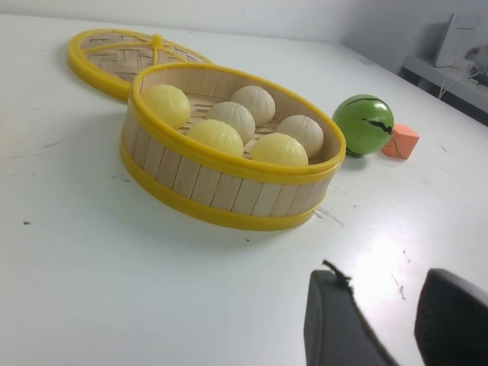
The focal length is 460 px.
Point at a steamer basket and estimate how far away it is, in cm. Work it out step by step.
Pixel: (238, 192)
Endpoints: (126, 114), (329, 181)
Size in pixels = √((329 − 126)² + (181 − 114)²) = 214 px
True size ≈ 19.7 cm
Depth = focal length × true size / size in pixels = 460 × 19.7 / 214 = 42.3 cm
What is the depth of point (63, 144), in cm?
43.6
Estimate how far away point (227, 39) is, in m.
0.893
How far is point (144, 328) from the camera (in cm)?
29.4
